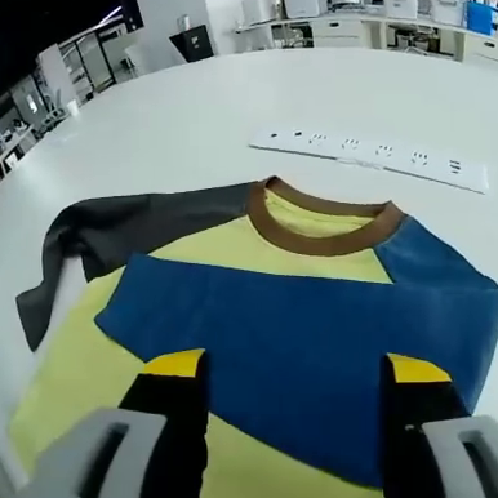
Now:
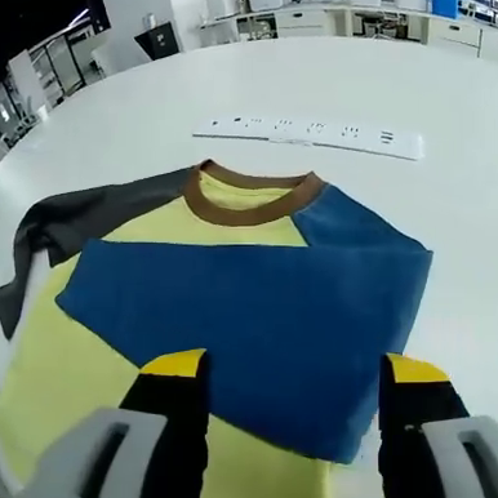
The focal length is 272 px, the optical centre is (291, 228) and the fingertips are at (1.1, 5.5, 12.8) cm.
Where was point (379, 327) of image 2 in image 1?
[456, 367]
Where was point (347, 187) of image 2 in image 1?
[423, 219]
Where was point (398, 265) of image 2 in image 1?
[477, 305]
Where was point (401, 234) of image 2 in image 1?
[479, 273]
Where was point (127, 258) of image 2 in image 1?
[183, 281]
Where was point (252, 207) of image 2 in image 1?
[329, 235]
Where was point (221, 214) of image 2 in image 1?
[294, 240]
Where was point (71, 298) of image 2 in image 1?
[113, 319]
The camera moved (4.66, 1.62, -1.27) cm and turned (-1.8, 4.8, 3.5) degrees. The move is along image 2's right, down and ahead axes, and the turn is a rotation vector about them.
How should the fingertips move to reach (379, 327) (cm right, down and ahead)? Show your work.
Match in image 1: (456, 367)
Lens distortion: too large to triangulate
Estimated depth ~ 15.3 cm
Right of the camera ~ 5.4 cm
Down from the camera ~ 6.0 cm
Offset = (right, down, depth) - fingertips = (5.4, 6.0, 15.3) - (1.1, 5.5, 12.8) = (4.3, 0.5, 2.5) cm
Between the fingers? no
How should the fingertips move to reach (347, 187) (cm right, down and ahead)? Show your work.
Match in image 1: (423, 219)
Lens distortion: too large to triangulate
Estimated depth ~ 24.0 cm
Right of the camera ~ 5.1 cm
Down from the camera ~ -3.7 cm
Offset = (right, down, depth) - fingertips = (5.1, -3.7, 24.0) - (1.1, 5.5, 12.8) = (4.0, -9.2, 11.2) cm
Between the fingers? no
